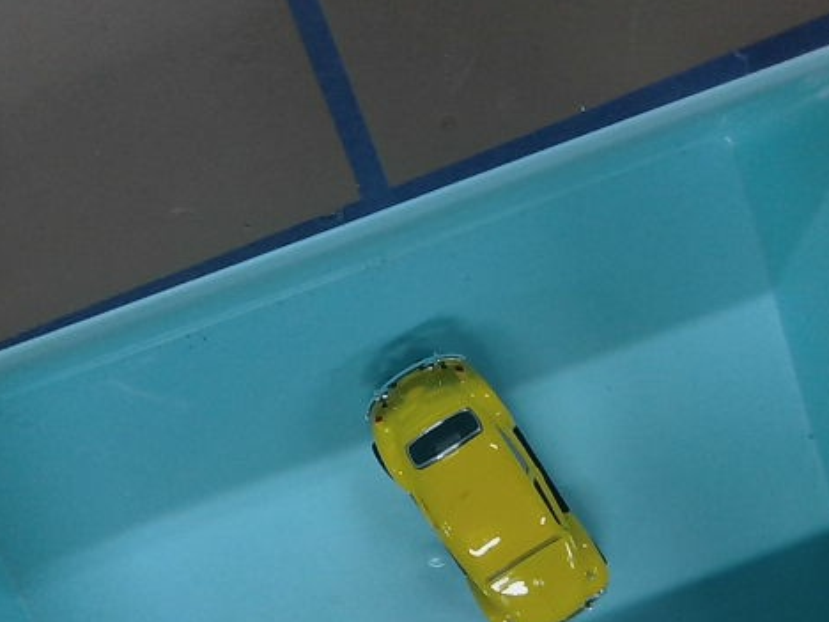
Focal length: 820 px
The depth of the yellow beetle car seen at 450,445 is 26.8 cm.
The physical length of the yellow beetle car seen at 450,445 comes to roughly 10.7 cm.
The real width of the yellow beetle car seen at 450,445 is roughly 4.2 cm.
